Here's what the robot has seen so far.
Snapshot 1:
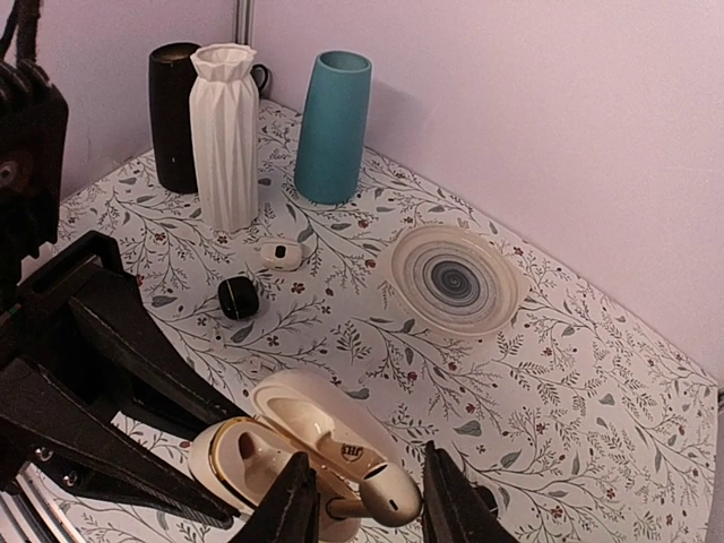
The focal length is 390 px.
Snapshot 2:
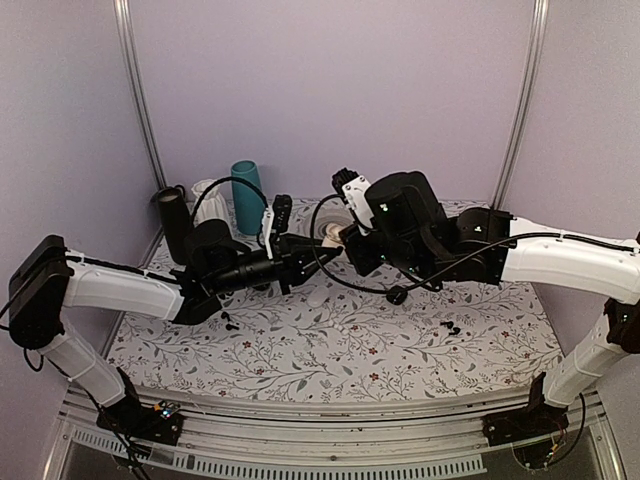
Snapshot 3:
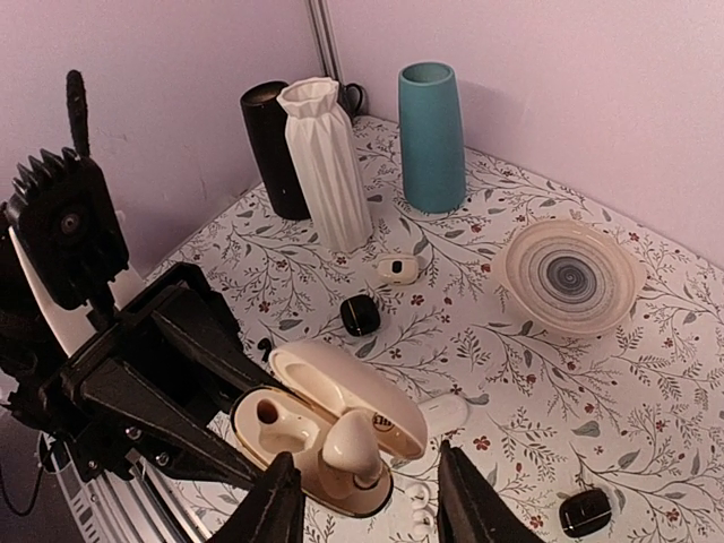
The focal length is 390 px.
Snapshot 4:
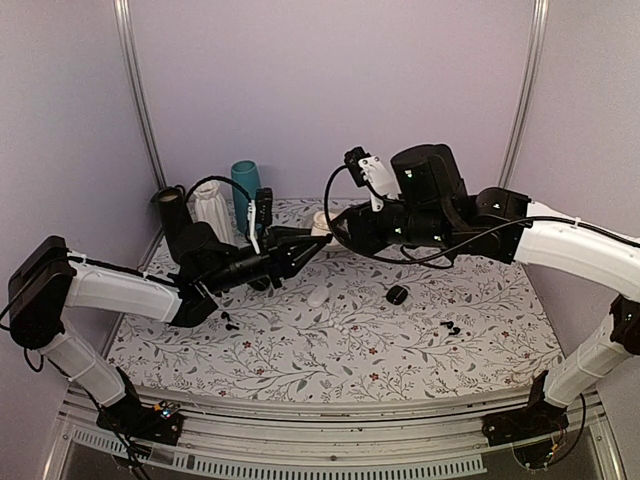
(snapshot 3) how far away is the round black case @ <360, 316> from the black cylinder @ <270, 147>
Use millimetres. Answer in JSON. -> {"answer_mm": 260}
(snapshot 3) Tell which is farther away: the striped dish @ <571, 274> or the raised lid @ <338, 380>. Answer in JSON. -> {"answer": "striped dish"}
